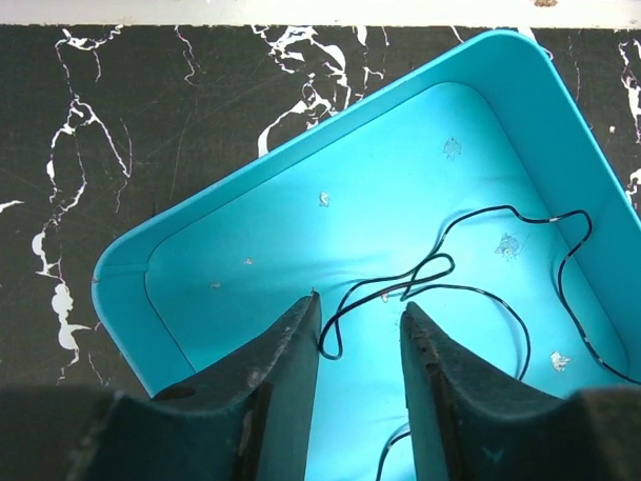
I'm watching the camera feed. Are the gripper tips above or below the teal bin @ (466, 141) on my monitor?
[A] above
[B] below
[B] below
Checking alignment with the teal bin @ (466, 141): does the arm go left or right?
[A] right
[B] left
[A] right
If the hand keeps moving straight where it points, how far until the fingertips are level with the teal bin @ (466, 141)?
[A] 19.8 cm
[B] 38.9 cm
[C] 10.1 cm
[C] 10.1 cm
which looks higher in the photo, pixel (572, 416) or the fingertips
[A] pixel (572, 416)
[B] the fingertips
[B] the fingertips
